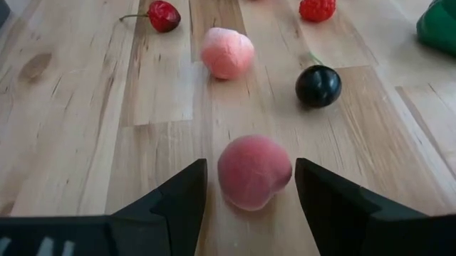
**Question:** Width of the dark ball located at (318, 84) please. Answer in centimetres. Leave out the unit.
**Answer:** 2.5

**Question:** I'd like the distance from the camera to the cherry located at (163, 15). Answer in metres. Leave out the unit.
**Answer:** 0.170

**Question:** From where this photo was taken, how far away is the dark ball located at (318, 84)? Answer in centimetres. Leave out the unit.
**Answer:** 12.8

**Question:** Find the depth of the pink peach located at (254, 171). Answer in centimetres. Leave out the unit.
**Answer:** 9.8

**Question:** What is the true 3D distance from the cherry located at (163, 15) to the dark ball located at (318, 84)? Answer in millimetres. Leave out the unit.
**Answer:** 123

